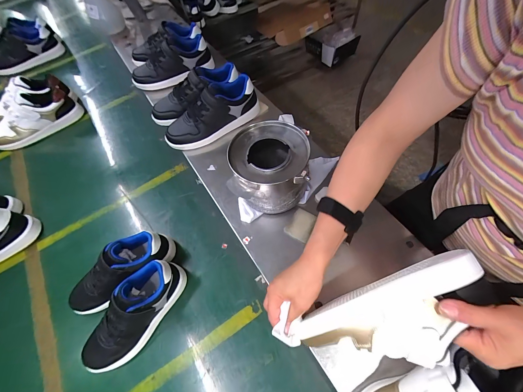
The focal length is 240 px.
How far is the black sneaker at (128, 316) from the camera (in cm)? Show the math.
Edge pixels: (169, 262), (91, 372)
True size across the line of sight ≈ 22.2 cm
Size in pixels = √((169 − 91)² + (372 − 262)²) = 135 px
Distance = focal length × true size ÷ size in pixels = 240 × 22.2 ÷ 135 = 39.5 cm
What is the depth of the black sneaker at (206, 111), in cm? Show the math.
Edge pixels: (165, 139), (254, 88)
True size across the line of sight ≈ 24.4 cm
Size in pixels = √((254 − 165)² + (139 − 88)²) = 103 px
Distance = focal length × true size ÷ size in pixels = 240 × 24.4 ÷ 103 = 56.9 cm
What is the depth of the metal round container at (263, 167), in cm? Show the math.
Edge pixels: (269, 120), (269, 214)
True size across the line of sight ≈ 18.1 cm
Size in pixels = 214 − 120 = 94 px
Distance = focal length × true size ÷ size in pixels = 240 × 18.1 ÷ 94 = 46.2 cm
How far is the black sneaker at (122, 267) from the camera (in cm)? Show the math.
Edge pixels: (70, 306), (166, 236)
True size across the line of sight ≈ 21.4 cm
Size in pixels = √((166 − 70)² + (306 − 236)²) = 119 px
Distance = focal length × true size ÷ size in pixels = 240 × 21.4 ÷ 119 = 43.2 cm
